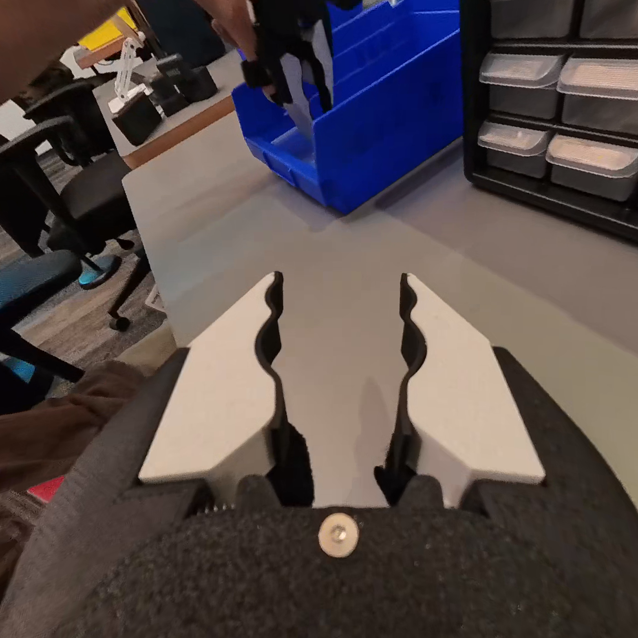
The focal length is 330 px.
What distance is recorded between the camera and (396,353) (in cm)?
23.0

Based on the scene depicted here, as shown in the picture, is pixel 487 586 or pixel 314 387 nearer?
pixel 487 586

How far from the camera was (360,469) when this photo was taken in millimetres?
195

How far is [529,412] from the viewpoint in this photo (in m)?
0.070

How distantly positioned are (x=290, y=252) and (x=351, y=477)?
224 millimetres

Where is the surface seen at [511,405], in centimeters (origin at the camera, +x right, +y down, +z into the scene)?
(4.4, 2.0, 7.2)

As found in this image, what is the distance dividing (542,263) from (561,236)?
31 mm

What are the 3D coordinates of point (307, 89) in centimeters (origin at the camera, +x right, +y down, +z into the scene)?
(-1.3, -30.5, 42.9)

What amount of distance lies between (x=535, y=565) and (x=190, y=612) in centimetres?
4.7

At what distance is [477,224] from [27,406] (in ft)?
1.728

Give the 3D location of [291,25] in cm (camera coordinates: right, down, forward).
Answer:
(-2.4, -27.1, 29.8)

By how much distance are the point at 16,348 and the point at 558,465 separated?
52.0cm

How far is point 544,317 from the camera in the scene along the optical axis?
20.4 cm

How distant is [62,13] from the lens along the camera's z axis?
0.292m

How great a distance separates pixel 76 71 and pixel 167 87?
2.824 meters

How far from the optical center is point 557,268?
22.0 cm

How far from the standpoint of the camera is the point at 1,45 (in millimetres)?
289

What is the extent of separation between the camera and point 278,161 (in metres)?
0.369

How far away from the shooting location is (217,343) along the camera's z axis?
0.314 ft

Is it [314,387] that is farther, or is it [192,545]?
[314,387]
